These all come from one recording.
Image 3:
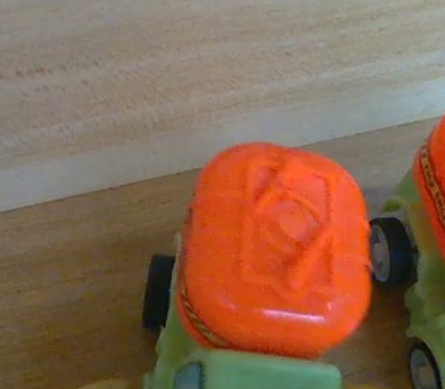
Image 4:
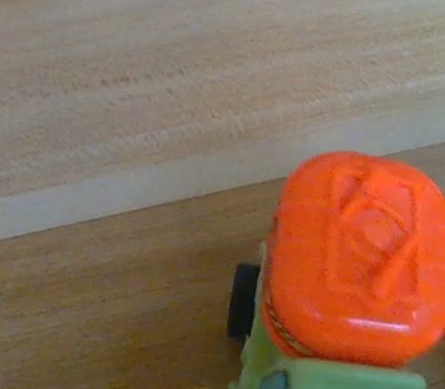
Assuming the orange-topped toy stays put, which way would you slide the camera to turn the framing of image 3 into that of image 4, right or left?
Left.
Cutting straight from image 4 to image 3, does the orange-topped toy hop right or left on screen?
Left.
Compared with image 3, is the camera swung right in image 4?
No.
